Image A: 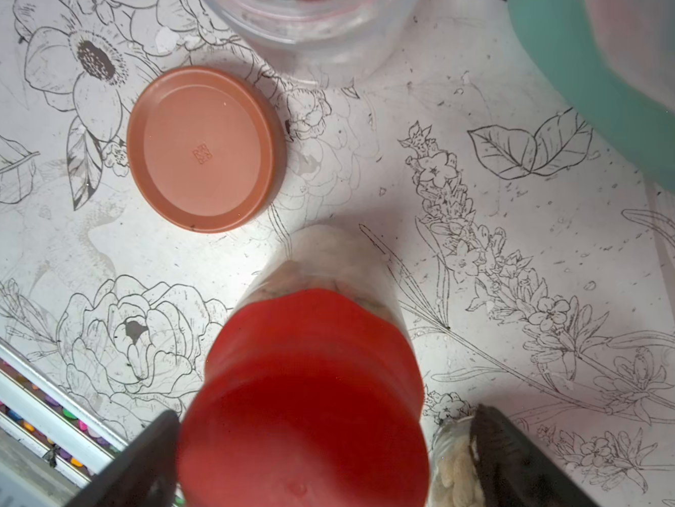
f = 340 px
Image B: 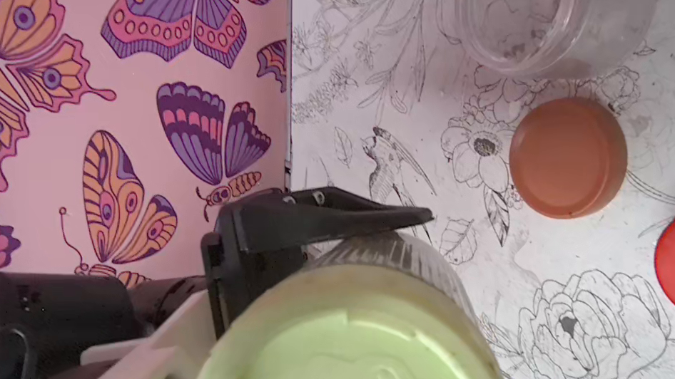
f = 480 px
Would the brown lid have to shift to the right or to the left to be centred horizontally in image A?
right
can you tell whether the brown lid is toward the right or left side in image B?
right
